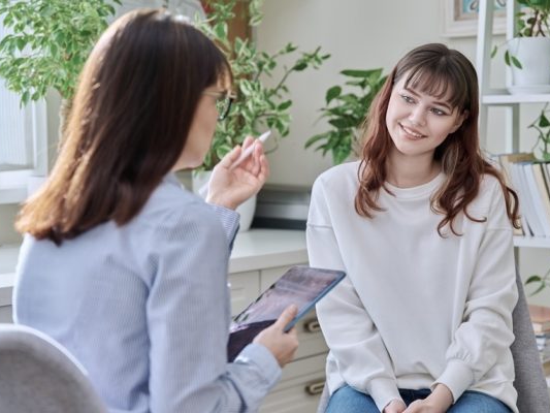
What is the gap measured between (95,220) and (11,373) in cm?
19

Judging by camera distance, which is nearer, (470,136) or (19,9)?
(470,136)

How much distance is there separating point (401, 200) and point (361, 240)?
11 centimetres

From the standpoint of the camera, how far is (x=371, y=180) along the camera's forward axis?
1981 mm

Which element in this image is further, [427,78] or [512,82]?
[512,82]

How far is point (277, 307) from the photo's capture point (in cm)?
134

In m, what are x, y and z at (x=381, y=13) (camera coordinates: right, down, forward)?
(0.33, -0.60, 3.11)

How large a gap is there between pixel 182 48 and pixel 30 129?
1.75 m

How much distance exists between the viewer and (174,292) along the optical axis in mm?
1119

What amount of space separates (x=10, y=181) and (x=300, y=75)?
101 cm

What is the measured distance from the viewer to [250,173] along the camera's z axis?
5.13 ft

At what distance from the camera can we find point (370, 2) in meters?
3.13

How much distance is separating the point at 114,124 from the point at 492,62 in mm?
1905

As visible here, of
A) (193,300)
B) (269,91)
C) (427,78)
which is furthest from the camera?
(269,91)

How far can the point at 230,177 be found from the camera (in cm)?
157

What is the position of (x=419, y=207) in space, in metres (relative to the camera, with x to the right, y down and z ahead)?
(0.28, 0.00, 1.96)

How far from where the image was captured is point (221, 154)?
2.83 m

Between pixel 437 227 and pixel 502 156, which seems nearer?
pixel 437 227

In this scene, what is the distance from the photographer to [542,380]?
194cm

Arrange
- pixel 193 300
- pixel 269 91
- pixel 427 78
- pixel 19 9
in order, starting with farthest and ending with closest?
pixel 269 91
pixel 19 9
pixel 427 78
pixel 193 300

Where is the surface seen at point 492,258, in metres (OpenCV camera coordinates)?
(0.42, 0.10, 1.92)

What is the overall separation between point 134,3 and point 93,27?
49 centimetres

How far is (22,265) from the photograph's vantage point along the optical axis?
4.07 feet
